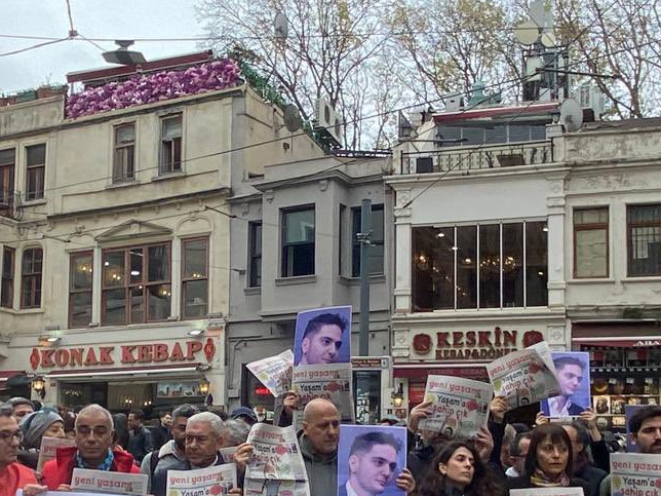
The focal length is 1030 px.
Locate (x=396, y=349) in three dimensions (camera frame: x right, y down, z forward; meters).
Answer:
(1.68, 2.59, 25.98)

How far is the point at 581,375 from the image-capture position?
7985 millimetres

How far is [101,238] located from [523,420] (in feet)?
60.4

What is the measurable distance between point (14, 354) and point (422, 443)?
2690 cm

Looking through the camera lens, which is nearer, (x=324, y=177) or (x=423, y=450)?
(x=423, y=450)

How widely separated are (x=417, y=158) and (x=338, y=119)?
262 inches

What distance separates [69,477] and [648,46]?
2792 centimetres

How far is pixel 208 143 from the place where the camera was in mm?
29595

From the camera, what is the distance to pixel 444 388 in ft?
20.6

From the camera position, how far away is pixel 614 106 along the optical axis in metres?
30.4

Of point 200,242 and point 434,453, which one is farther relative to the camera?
point 200,242

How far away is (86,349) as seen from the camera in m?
30.1

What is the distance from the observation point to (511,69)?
32.0 m

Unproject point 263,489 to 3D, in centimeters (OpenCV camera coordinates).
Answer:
(-37, 133, 559)

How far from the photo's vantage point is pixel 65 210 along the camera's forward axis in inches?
1242

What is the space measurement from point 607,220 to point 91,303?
15.0 m

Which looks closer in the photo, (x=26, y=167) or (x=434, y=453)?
(x=434, y=453)

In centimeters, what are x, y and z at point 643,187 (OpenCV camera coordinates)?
(751, -141, 2508)

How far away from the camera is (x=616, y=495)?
542 centimetres

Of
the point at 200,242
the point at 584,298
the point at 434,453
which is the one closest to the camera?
the point at 434,453

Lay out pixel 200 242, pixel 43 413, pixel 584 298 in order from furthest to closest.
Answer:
pixel 200 242, pixel 584 298, pixel 43 413

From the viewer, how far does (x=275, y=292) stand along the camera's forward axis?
90.5ft

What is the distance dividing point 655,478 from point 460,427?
4.22 feet
